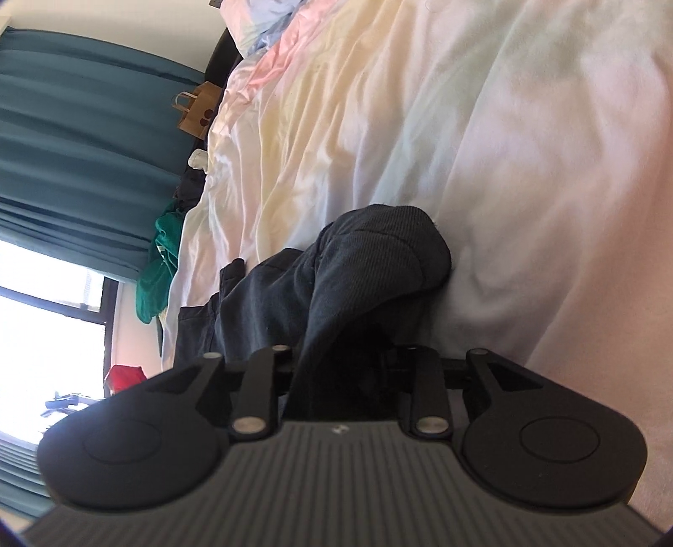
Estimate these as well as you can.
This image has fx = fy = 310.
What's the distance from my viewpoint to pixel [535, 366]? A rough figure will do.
3 inches.
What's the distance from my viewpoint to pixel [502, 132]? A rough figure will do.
5 inches.
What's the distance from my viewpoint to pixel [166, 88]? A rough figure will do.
56 inches.
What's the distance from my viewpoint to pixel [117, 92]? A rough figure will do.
49 inches.
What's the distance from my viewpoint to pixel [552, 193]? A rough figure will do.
4 inches.
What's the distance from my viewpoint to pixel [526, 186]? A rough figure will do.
4 inches.
